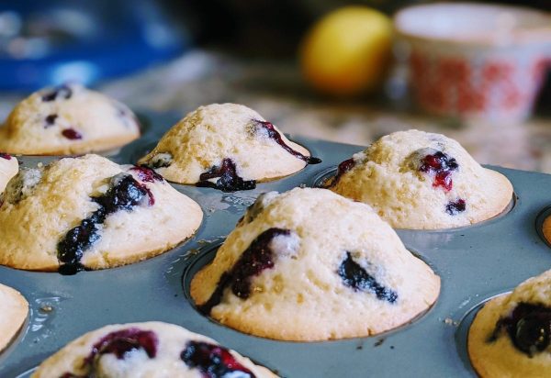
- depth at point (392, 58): 30.4 inches
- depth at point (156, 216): 14.8 inches
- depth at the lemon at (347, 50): 29.8 inches
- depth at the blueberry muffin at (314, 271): 13.0 inches
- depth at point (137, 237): 14.4 inches
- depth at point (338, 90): 30.8 inches
